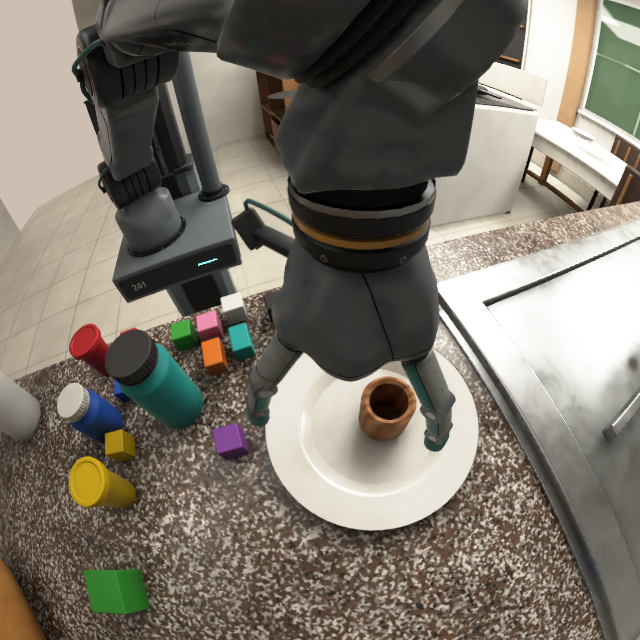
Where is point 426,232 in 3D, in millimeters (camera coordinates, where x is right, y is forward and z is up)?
(42, 114, 35)

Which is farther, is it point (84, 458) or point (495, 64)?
point (495, 64)

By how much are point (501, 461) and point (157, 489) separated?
1.315ft

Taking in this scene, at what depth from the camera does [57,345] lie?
161.6 cm

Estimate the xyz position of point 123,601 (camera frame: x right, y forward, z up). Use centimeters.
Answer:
(-19.4, 16.9, -27.8)

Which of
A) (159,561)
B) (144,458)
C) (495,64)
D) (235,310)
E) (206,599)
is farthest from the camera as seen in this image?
(495,64)

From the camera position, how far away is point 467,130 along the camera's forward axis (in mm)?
78

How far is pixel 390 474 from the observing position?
292 millimetres

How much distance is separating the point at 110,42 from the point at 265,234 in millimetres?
201

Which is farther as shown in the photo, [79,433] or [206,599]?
[79,433]

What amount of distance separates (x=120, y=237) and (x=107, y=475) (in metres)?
2.78

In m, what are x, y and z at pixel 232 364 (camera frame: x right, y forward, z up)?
(-0.115, 0.394, -0.059)

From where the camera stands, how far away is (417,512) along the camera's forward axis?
9.99 inches

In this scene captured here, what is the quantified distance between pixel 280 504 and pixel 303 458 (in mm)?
57

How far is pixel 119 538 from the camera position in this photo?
0.813 ft

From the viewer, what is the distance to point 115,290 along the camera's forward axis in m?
1.89

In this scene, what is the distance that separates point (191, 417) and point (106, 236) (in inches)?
115.16

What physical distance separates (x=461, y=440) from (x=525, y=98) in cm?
253.5

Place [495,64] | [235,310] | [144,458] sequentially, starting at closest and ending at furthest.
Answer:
[144,458], [235,310], [495,64]

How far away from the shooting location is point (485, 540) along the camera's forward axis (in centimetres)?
23.6

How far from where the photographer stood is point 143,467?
1.008ft

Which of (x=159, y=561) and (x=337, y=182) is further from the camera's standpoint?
(x=159, y=561)

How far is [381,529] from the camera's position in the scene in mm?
247
